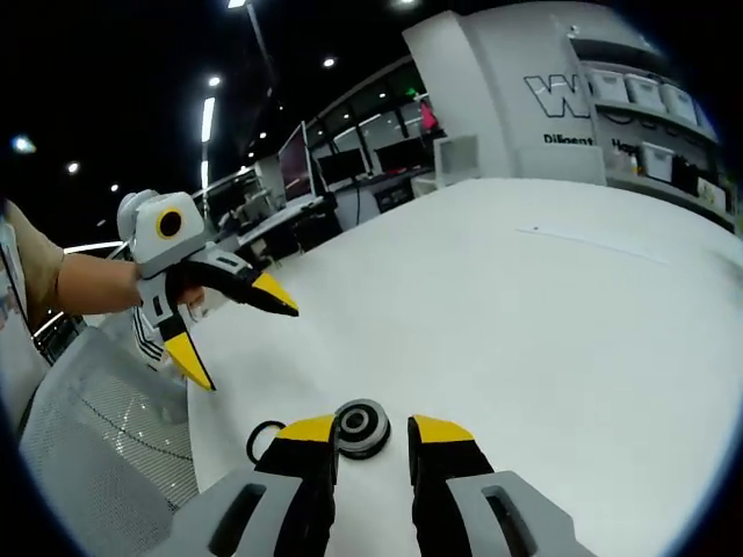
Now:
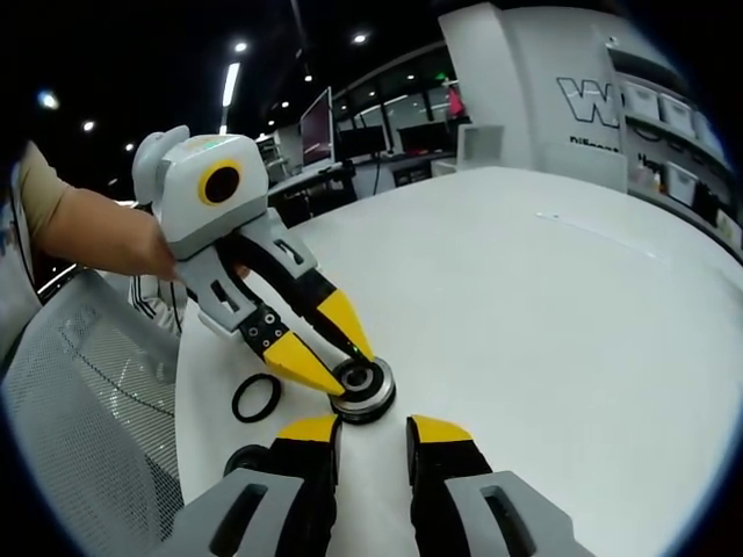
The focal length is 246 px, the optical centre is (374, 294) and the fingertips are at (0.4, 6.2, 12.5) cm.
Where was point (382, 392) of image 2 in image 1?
[378, 430]
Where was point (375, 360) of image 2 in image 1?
[370, 403]
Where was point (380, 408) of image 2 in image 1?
[377, 444]
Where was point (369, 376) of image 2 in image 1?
[365, 418]
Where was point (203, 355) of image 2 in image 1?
[215, 404]
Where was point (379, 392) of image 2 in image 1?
[375, 431]
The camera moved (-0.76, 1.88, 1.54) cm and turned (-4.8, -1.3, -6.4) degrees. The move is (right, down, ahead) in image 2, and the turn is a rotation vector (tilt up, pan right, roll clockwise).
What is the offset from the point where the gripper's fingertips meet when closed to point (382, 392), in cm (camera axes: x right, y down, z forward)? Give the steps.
Same point in image 1: (378, 430)
Lens distortion: too large to triangulate
Depth by eye ≈ 13.1 cm
Right of the camera ≈ 0.5 cm
Down from the camera ≈ 5.5 cm
From the fingertips = (right, down, depth) - fingertips = (0.5, 5.5, 13.1) - (0.4, 6.2, 12.5) = (0.1, -0.7, 0.6) cm
Between the fingers? maybe
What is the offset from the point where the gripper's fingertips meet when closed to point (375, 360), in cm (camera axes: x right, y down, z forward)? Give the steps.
Same point in image 1: (370, 403)
Lens distortion: too large to triangulate
Depth by eye ≈ 14.8 cm
Right of the camera = (x - centre x) * depth / focal length = (375 - 374) * 14.8 / 246 = 0.1 cm
Down from the camera = (y - centre y) * depth / focal length = (360 - 294) * 14.8 / 246 = 4.0 cm
From the fingertips = (right, down, depth) - fingertips = (0.1, 4.0, 14.8) - (0.4, 6.2, 12.5) = (-0.3, -2.2, 2.3) cm
Between the fingers? no
